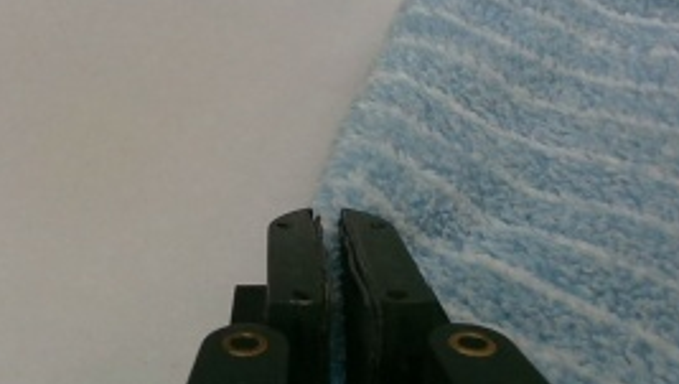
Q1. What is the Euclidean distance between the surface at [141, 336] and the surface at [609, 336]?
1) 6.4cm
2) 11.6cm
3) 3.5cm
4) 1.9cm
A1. 2

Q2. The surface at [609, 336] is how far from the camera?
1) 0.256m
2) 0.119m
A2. 2

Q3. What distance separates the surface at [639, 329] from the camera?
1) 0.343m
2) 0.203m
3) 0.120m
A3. 3

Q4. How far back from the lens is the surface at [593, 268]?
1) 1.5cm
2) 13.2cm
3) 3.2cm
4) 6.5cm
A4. 2

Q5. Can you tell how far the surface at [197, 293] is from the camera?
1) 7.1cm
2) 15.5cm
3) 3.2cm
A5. 2

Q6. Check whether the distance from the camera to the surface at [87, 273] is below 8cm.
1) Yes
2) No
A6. 2

